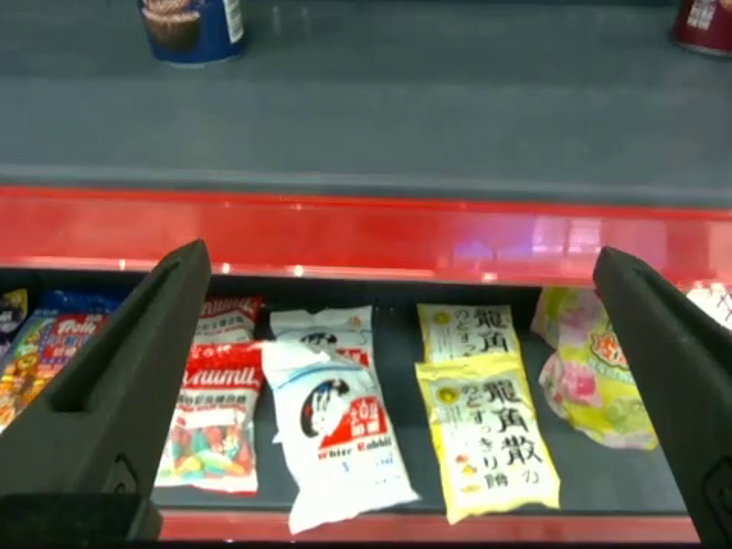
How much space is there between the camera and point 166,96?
0.275 meters

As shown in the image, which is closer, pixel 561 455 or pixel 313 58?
pixel 313 58

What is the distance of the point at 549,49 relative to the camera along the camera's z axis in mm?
329

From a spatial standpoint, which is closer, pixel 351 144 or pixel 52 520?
pixel 52 520

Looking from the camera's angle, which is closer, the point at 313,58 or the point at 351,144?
the point at 351,144

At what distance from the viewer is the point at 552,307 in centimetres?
55.7

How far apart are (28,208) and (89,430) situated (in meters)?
0.185

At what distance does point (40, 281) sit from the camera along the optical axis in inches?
24.41

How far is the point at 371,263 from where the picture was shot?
216mm

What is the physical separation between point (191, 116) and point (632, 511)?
0.500 m

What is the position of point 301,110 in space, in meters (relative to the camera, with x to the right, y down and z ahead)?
(-0.034, -0.084, 0.262)

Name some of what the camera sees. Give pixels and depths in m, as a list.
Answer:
- bagged sweets (337, 427): 0.476 m

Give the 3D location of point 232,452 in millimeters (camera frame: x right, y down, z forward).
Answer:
(-130, 173, 484)

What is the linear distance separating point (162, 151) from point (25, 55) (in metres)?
0.177

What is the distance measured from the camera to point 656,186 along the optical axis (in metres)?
0.210

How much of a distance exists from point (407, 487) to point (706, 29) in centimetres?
42.0

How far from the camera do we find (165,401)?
3.89 inches

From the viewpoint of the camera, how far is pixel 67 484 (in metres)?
0.066
